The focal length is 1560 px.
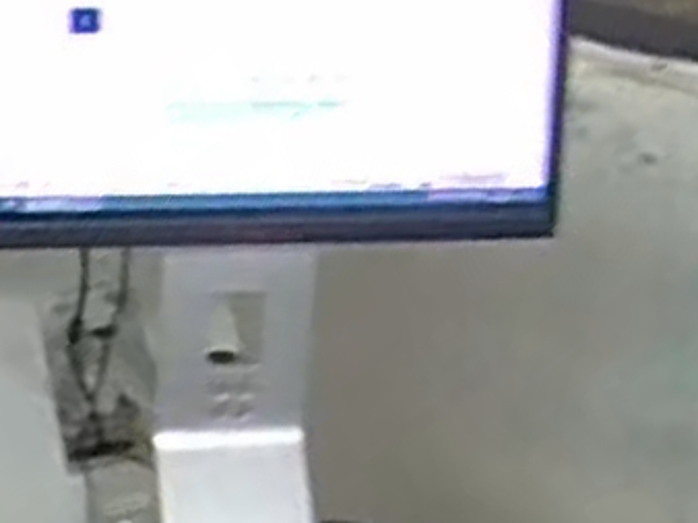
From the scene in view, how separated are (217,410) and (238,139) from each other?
0.707 feet

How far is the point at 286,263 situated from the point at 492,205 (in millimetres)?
150

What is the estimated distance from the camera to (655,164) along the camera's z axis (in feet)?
6.19

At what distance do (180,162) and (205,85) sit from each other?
0.06 metres

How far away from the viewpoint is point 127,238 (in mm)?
1086

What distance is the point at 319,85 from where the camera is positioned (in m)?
1.09

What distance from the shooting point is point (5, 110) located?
100.3cm

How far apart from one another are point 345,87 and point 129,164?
162mm

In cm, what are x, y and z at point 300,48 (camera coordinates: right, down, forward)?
(-3.3, -14.7, 107.8)

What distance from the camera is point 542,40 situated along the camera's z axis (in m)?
1.10

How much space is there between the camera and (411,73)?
109.5 cm

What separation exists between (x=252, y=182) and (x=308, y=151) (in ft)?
0.15

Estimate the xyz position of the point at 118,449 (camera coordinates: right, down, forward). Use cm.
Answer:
(-19.6, 16.1, 132.5)

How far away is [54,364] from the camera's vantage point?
51.88 inches

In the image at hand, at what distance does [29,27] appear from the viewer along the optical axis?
0.99 m

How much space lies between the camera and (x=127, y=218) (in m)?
1.07

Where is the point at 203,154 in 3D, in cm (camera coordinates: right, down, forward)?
(-9.9, -7.4, 106.5)

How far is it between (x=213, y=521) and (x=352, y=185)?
264 millimetres
